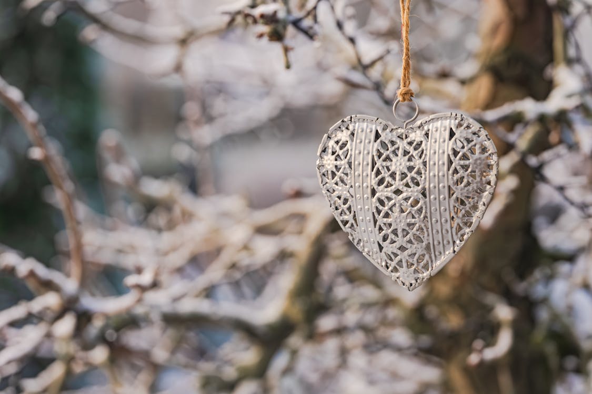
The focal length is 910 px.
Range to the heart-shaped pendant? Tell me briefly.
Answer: About 0.399 m from the camera.
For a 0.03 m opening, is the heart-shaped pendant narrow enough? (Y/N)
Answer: N
